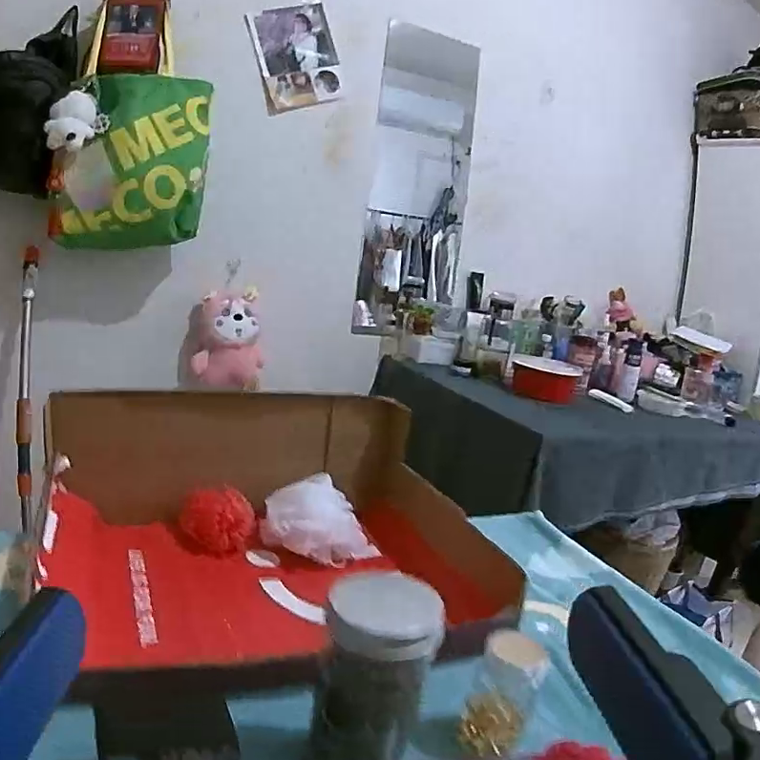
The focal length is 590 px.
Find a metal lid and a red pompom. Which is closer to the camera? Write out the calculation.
Metal lid: pixel (386, 603), depth ≈ 27.3 cm
Red pompom: pixel (217, 517), depth ≈ 52.1 cm
Depths: 27.3 < 52.1
Closer to the camera: metal lid
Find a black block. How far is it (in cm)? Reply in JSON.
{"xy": [167, 755], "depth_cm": 23.1}
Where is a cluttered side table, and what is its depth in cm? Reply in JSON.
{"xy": [592, 431], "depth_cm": 106.7}
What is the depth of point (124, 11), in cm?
101.1
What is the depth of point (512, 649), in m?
0.317
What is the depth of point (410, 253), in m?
1.521
